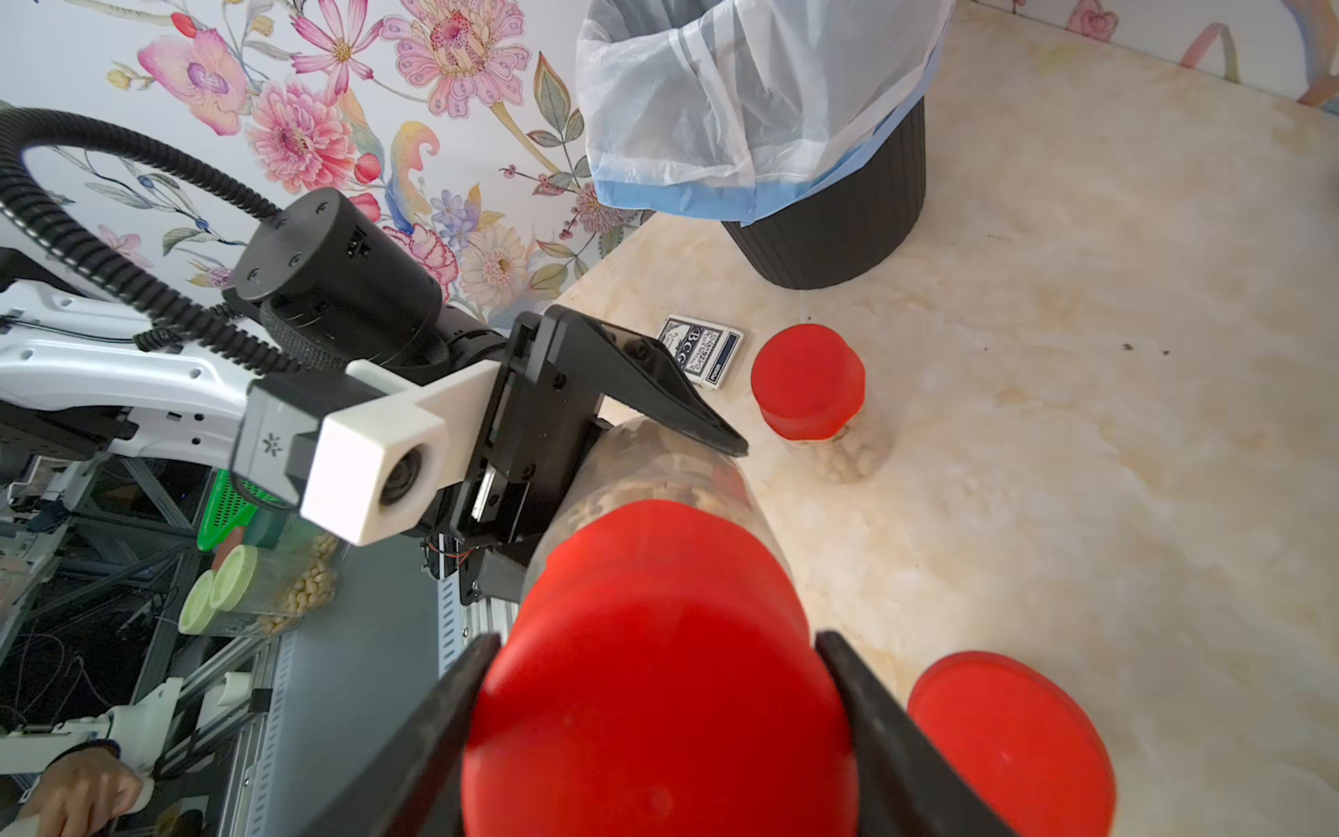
> Does the red lid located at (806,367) span more than 0.05 m in width?
yes
> For grasp planning: is the width of the jar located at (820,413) more than 0.03 m?
yes
> Should the red lid go down or up in the frame in order to reach the white bag located at (741,100)?
up
> Assuming the white bag located at (741,100) stays put, should the jar be carried down or up in the picture to reach it?
up
